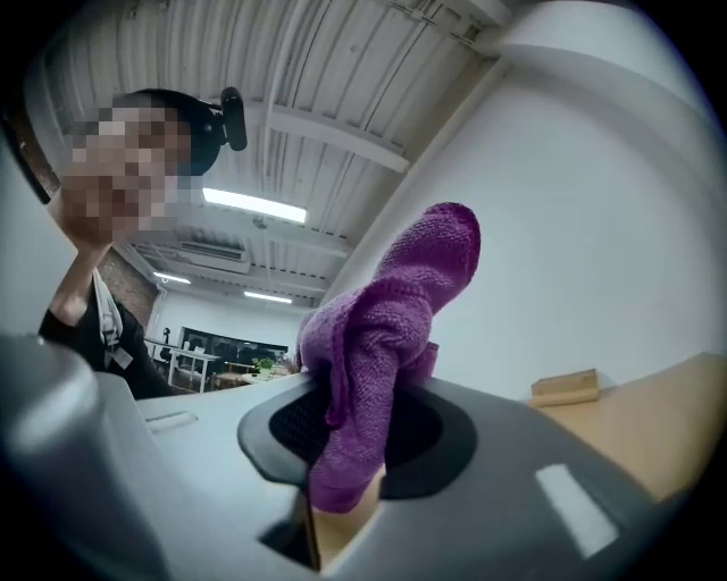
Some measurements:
From the lens, point (437, 196) is about 4 feet away.
Seen from the camera, point (439, 338) lies at a depth of 3 feet.
Between point (354, 205) and point (215, 368), the more distant from the lens is point (215, 368).
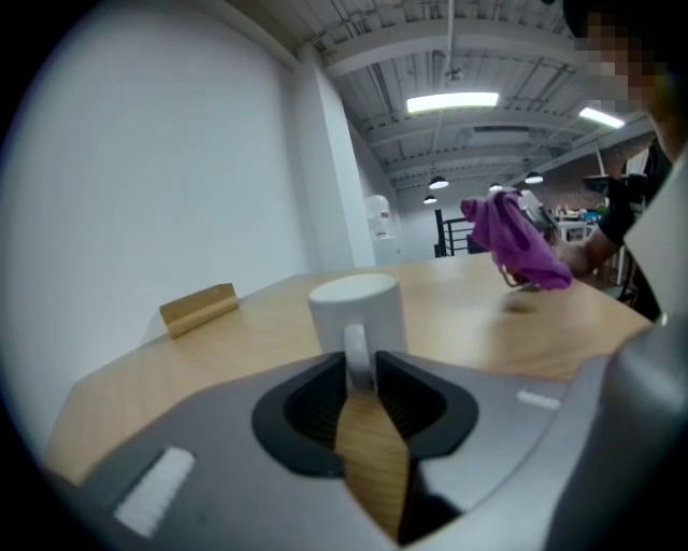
From the lens, point (446, 169) is about 12 feet away.
Seen from the camera, point (418, 244) lies at a depth of 15 feet.
Between point (360, 199) and point (378, 124), the more distant from the lens is point (378, 124).
